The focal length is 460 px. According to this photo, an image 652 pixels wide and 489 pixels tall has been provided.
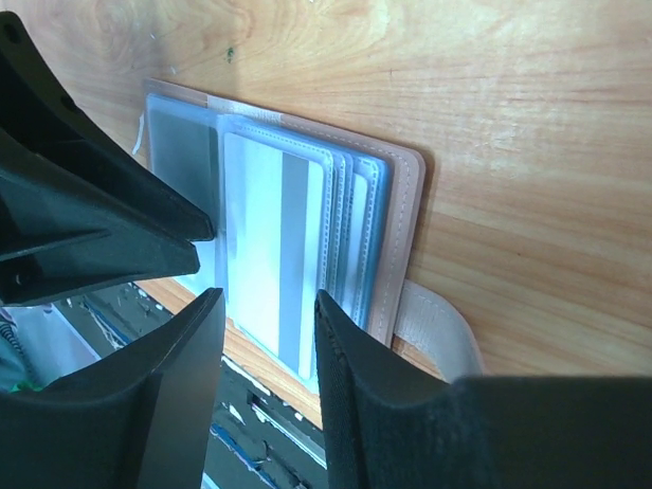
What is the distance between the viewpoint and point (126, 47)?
22.3 cm

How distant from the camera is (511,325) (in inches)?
5.07

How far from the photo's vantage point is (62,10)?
25.9 cm

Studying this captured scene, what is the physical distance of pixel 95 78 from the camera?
10.14 inches

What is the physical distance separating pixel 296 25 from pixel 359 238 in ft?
0.237

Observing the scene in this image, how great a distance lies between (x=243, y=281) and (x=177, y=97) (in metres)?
0.091

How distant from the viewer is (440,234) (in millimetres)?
135

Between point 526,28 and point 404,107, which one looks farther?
point 404,107

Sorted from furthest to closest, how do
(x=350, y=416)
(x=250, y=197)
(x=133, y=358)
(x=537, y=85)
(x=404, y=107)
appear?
1. (x=250, y=197)
2. (x=404, y=107)
3. (x=537, y=85)
4. (x=133, y=358)
5. (x=350, y=416)

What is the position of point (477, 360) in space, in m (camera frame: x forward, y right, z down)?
(0.135, 0.043, 0.033)

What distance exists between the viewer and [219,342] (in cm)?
13.5

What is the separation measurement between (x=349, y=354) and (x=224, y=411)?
0.208 meters

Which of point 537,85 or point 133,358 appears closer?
point 133,358

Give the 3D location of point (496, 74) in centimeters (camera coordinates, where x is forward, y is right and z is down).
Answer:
(11.2, 4.0, -4.1)

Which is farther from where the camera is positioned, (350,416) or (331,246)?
(331,246)

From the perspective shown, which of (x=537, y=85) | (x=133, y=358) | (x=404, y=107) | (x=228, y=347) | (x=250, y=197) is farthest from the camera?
(x=228, y=347)

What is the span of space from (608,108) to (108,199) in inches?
6.10

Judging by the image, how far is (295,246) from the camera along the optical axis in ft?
0.518

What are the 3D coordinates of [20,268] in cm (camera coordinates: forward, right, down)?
(17.4, -12.5, 1.0)

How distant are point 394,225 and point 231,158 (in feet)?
0.229

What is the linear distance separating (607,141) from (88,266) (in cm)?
17.6

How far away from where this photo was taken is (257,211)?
6.66 inches

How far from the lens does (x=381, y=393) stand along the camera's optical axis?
67mm
